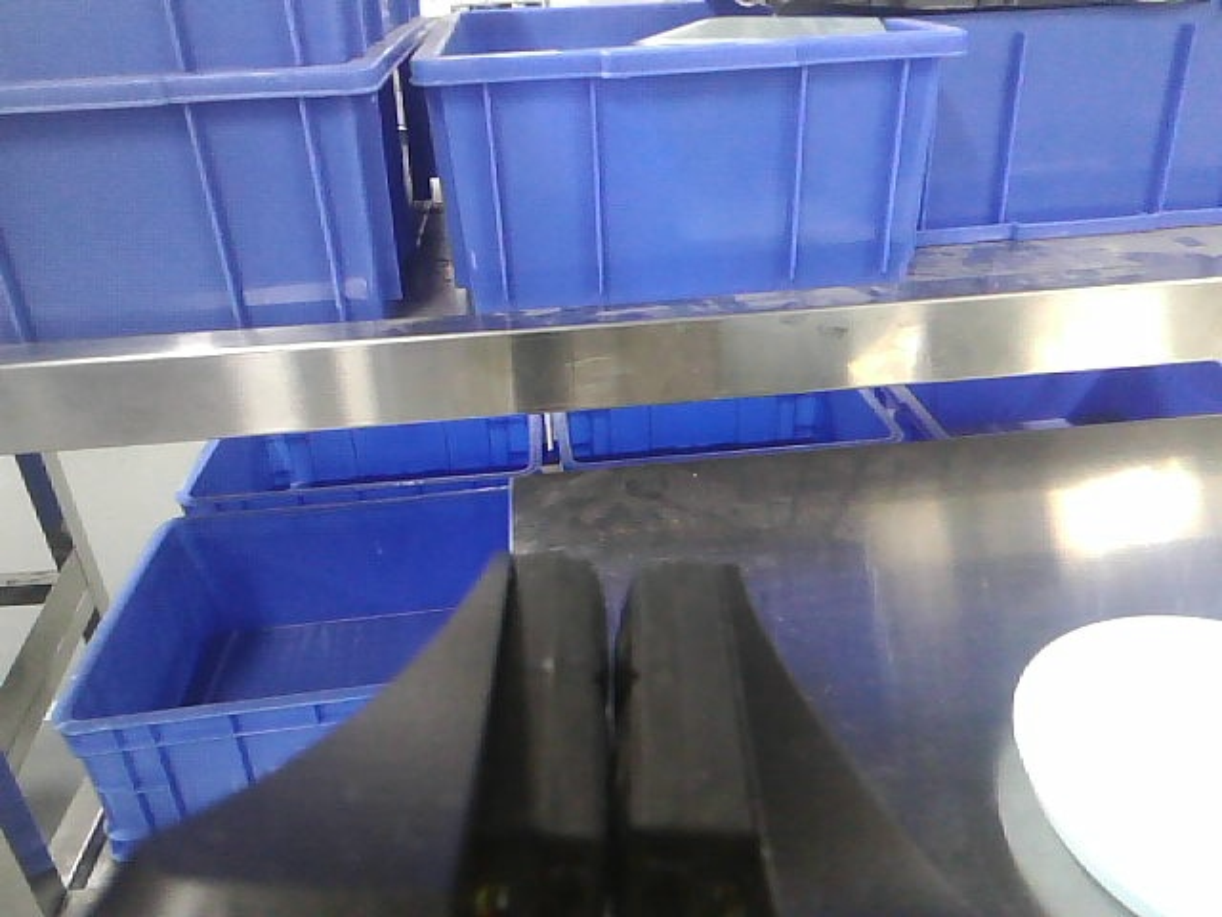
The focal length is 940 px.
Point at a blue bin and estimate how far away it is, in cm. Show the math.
Location: (617, 172)
Edge pixels: (437, 162), (926, 143)
Span in pixels = √((926 − 437)² + (162 − 143)²) = 489 px
Actual span ≈ 32.1 cm
Depth = focal length × actual span ÷ span in pixels = 940 × 32.1 ÷ 489 = 61.7 cm
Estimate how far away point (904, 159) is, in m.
0.62
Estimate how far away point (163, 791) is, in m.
0.84
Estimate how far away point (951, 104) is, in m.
0.71
